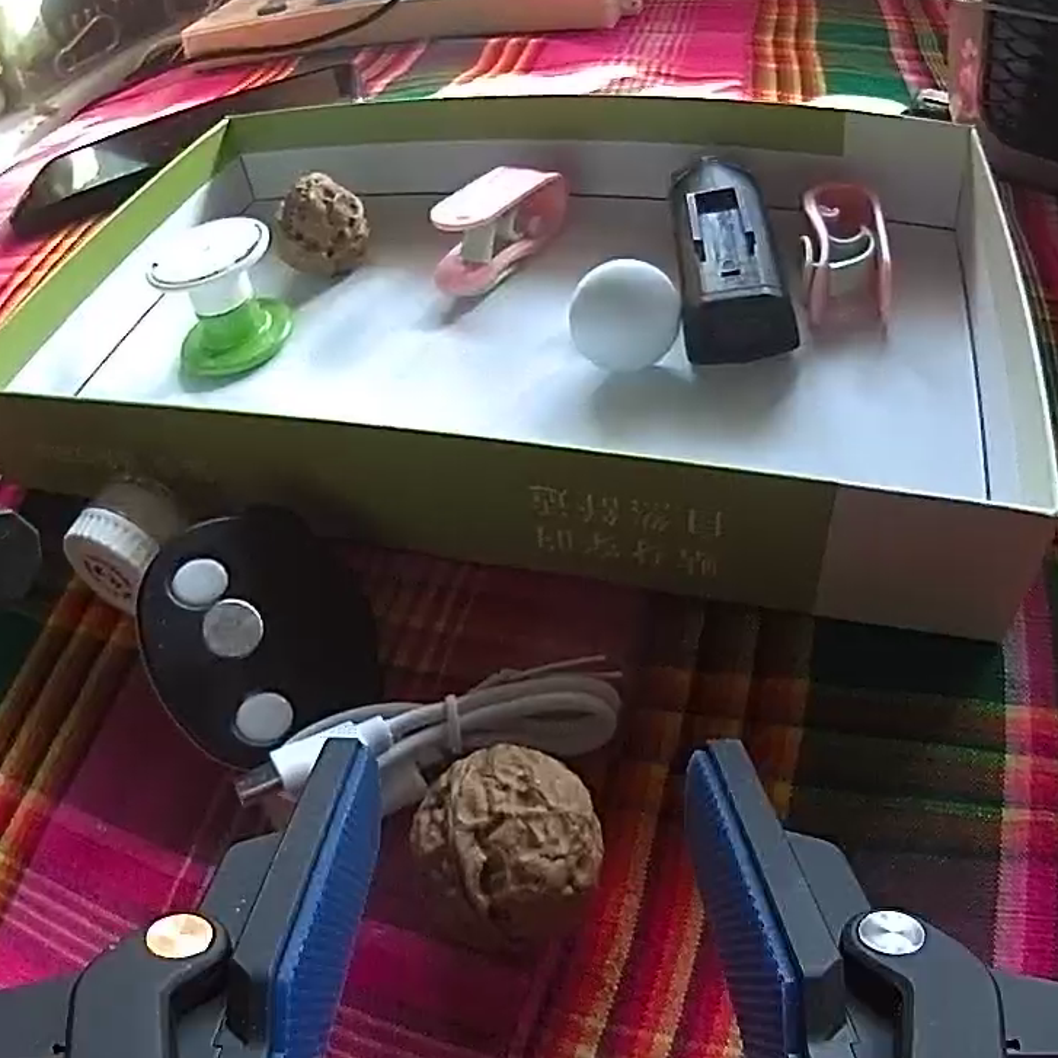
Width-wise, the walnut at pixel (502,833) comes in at 2.5 centimeters.
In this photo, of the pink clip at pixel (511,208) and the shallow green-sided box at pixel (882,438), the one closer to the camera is the shallow green-sided box.
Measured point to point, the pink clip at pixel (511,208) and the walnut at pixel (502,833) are 17.1 centimeters apart.
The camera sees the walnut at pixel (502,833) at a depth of 11.6 centimeters.
